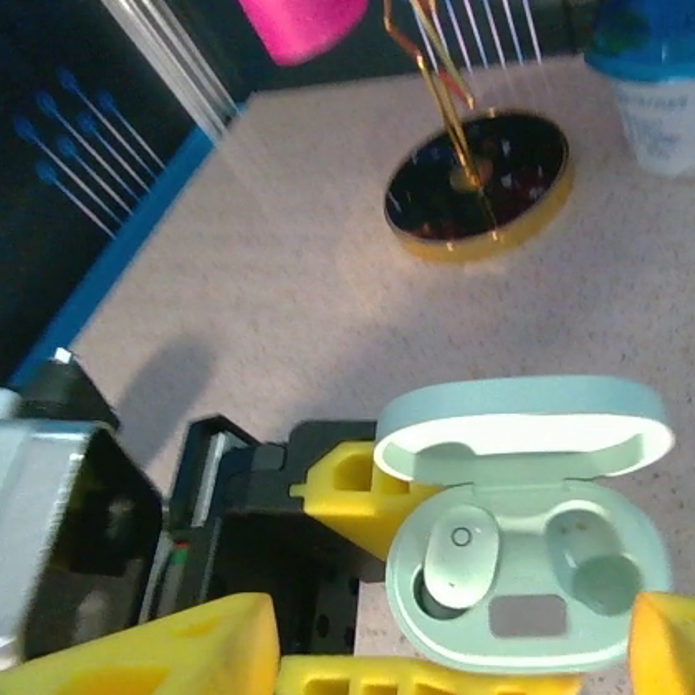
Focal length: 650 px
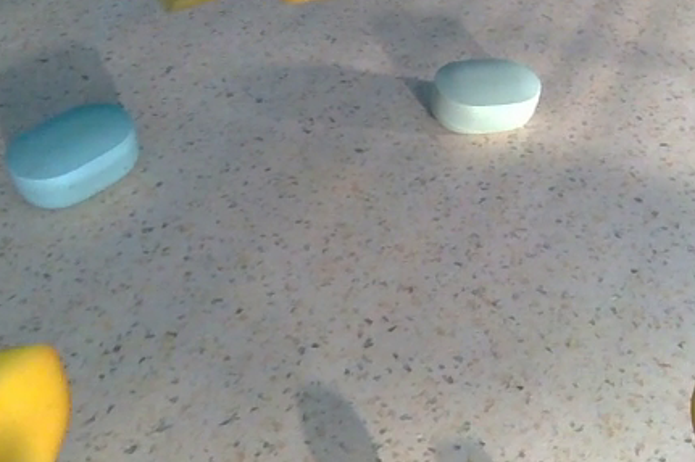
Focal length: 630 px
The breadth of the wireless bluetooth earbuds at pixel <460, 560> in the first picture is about 0.015 metres.
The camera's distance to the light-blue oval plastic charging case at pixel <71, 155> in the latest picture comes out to 0.281 metres.
